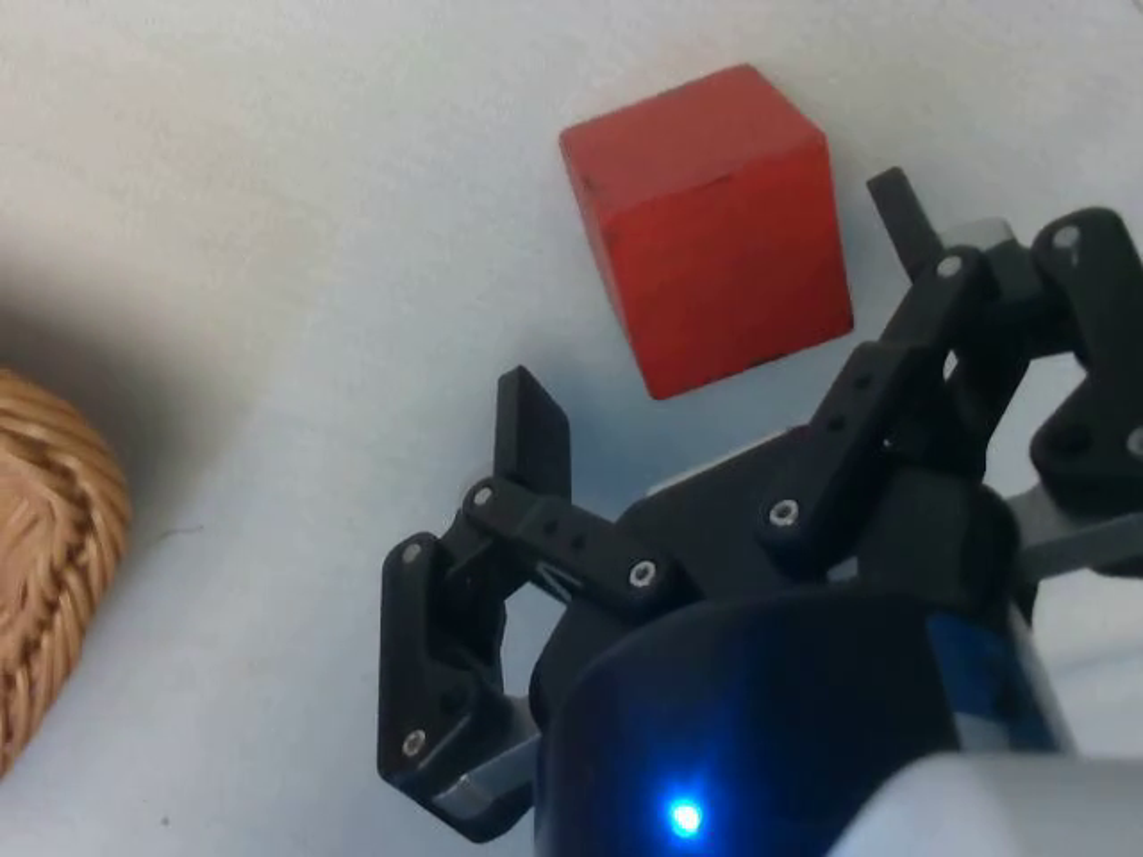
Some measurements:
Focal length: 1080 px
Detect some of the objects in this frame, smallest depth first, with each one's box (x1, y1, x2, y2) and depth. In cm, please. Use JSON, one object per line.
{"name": "red cube", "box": [561, 66, 852, 398], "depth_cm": 21.9}
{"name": "brown wicker basket", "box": [0, 370, 130, 777], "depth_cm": 22.1}

